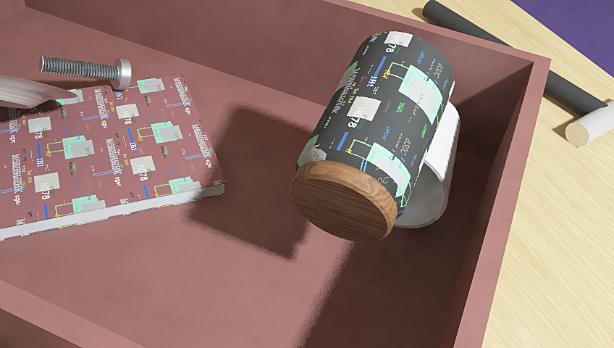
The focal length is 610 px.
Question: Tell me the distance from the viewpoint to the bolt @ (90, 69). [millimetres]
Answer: about 575mm

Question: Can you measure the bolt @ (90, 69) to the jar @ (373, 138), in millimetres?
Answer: about 323mm

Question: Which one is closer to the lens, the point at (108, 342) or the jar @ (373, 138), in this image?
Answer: the point at (108, 342)

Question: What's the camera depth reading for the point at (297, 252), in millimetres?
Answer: about 495mm

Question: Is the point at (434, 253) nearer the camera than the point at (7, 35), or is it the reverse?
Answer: the point at (434, 253)

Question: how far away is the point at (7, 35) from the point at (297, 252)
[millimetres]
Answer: about 441mm

